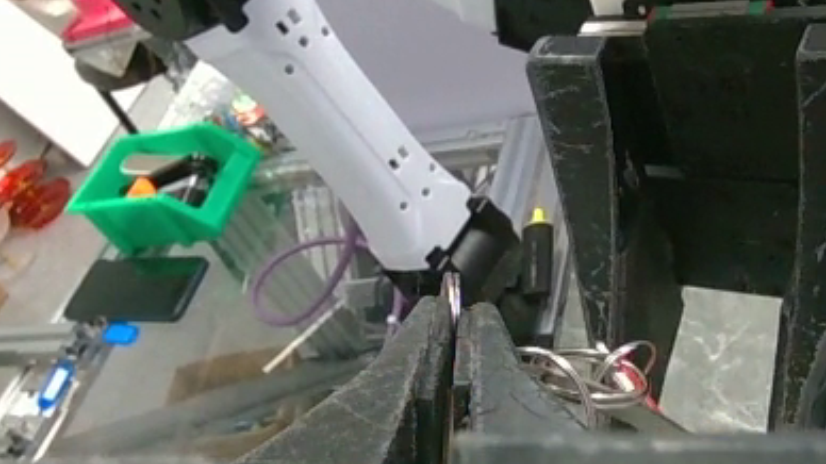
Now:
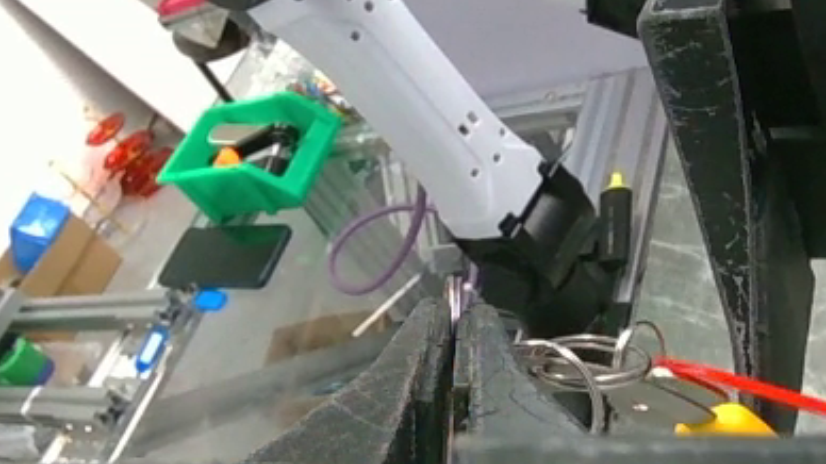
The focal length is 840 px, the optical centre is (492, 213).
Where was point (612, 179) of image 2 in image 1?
[533, 215]
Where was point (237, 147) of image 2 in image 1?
[152, 178]
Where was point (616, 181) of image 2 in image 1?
[538, 217]
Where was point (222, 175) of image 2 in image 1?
[136, 205]
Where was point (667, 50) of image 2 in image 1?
moved
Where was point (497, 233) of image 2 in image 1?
[424, 265]
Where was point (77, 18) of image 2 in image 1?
out of view
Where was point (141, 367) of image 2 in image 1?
[44, 404]
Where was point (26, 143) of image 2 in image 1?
out of view
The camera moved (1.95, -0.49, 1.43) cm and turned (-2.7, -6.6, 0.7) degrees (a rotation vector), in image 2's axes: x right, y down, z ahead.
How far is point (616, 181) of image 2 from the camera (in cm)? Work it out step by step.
Same point in image 1: (538, 217)
Lens distortion: small
With the camera's turn undone = (538, 217) rotated by (2.7, 6.6, -0.7) degrees = (636, 176)
Parallax in x = 636 - 616 = 20 px
Pixels from centre = 636 - 492 = 144 px
Depth = (focal length × move right - pixels from centre × move ahead) / parallax = (840 × 1.95 - 144 × 1.43) / 20 = (1638 - 205.92) / 20 = 1432.08 / 20 = 71.6 cm
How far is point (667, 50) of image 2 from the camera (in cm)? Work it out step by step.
Same point in image 1: it moved, so can't triangulate
Depth by eye ≈ 19.2 cm
